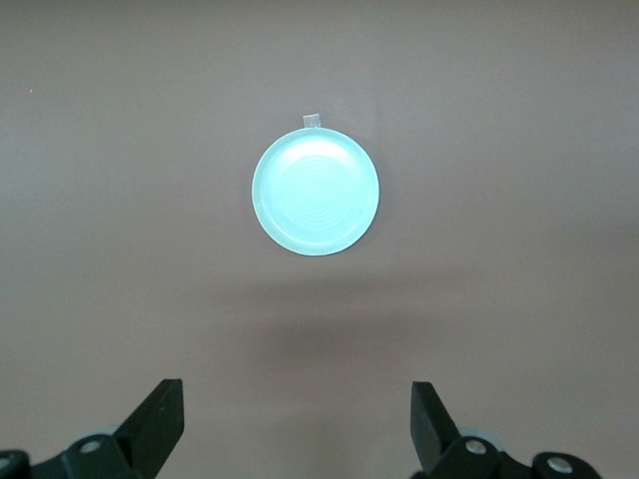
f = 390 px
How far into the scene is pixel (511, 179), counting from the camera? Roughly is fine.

56 cm or so.

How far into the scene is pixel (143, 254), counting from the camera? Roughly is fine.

60 cm or so.

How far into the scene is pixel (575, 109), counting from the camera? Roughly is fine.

54 cm or so.

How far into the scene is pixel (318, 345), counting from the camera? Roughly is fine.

60 cm or so.

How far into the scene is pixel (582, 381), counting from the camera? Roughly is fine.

60 cm or so.

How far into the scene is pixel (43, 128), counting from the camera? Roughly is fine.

58 cm or so.

